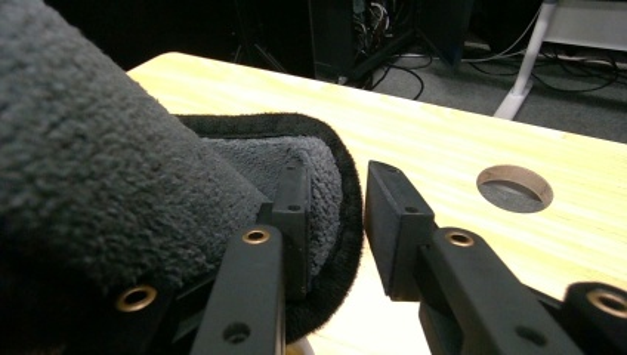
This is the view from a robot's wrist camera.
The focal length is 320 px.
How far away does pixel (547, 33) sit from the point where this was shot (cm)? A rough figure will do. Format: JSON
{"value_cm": 118}
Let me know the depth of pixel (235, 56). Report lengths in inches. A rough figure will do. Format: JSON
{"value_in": 55}
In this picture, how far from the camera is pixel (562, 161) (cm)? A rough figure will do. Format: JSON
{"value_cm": 25}
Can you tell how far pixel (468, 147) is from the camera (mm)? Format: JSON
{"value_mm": 275}
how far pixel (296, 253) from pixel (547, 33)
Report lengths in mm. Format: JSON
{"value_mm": 1517}
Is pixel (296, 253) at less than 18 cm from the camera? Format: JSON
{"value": true}
